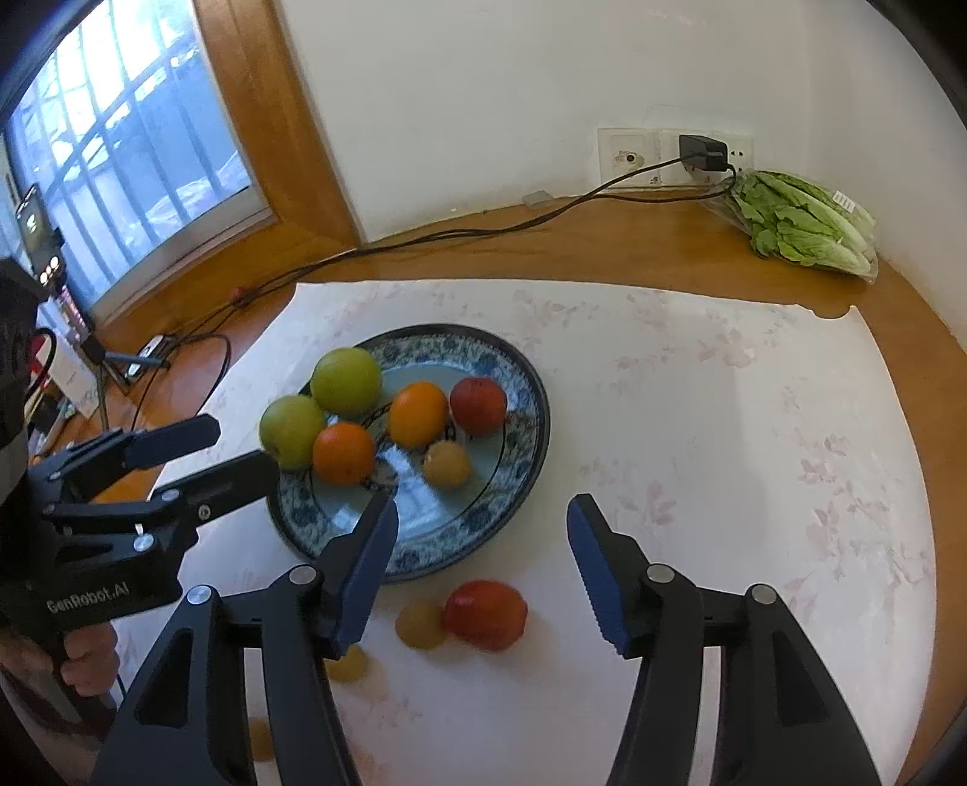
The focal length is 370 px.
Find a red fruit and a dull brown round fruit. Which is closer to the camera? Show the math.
Red fruit: pixel (478, 402), depth: about 19.1 cm
Dull brown round fruit: pixel (421, 620), depth: about 13.5 cm
Comparison: 13.5 < 19.1
Answer: dull brown round fruit
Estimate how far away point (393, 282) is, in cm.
35.6
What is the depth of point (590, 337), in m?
0.247
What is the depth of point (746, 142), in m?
0.343
